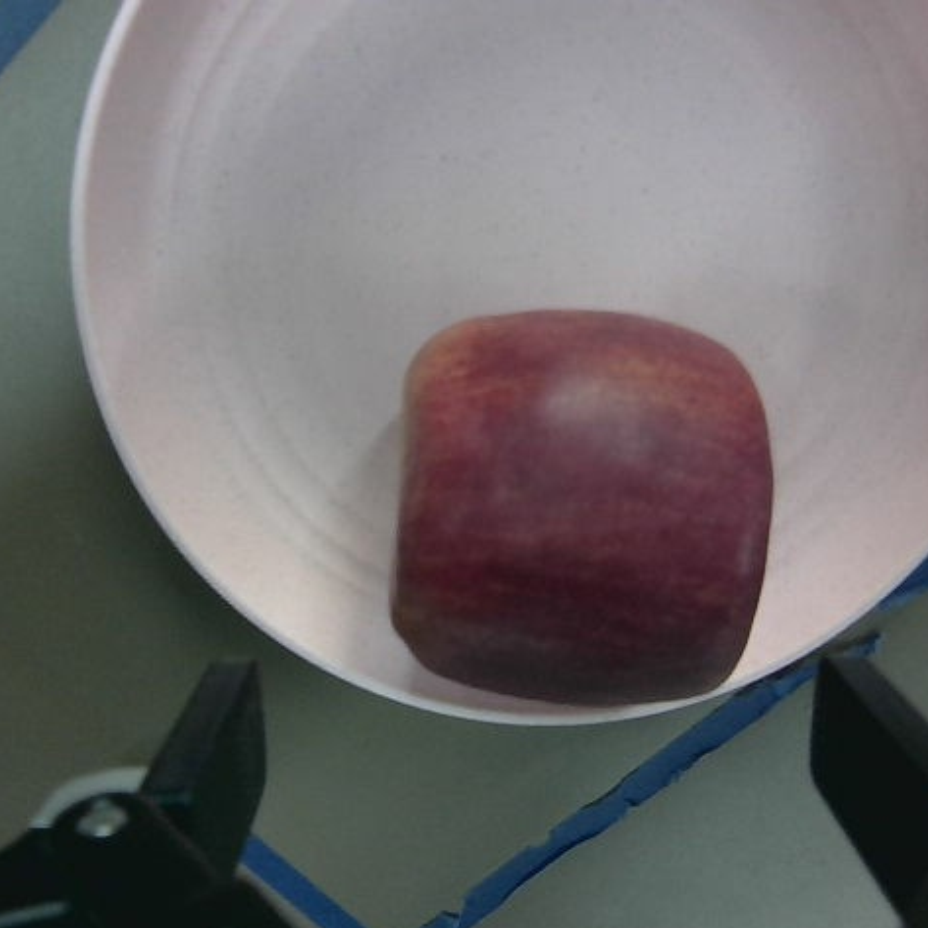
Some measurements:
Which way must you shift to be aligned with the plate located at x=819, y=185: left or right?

right

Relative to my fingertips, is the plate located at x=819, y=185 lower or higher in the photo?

higher

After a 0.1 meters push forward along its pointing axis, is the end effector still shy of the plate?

no

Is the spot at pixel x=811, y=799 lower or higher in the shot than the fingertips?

lower

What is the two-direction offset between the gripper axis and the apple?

right: 0.008 meters, up: 0.036 meters

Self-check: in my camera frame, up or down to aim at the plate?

up

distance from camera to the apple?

0.148 meters

